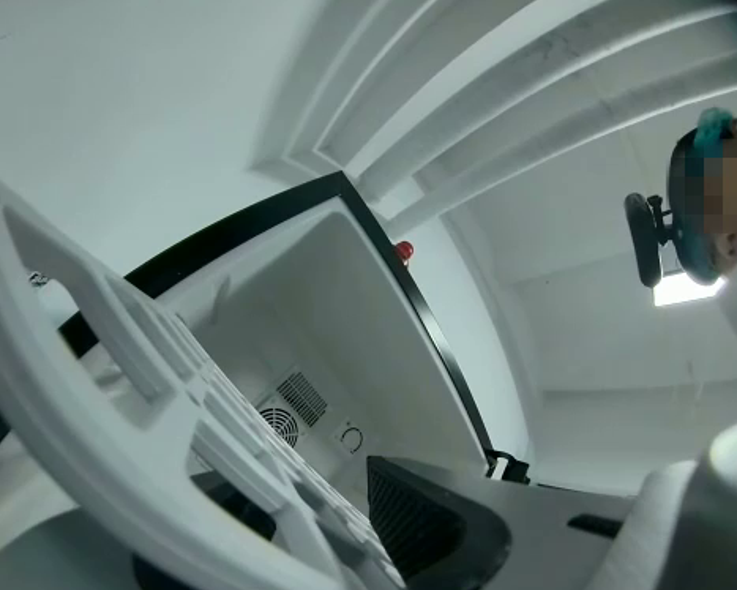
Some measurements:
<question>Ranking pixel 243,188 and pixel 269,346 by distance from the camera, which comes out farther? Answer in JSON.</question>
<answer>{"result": "pixel 243,188"}</answer>
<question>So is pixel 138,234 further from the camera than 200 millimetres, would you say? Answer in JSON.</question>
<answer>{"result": true}</answer>
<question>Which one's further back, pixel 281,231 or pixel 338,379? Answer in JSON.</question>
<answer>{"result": "pixel 338,379"}</answer>
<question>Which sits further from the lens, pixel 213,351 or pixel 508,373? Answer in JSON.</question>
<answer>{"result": "pixel 508,373"}</answer>
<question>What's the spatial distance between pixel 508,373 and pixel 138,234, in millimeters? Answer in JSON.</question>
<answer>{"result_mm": 2276}</answer>
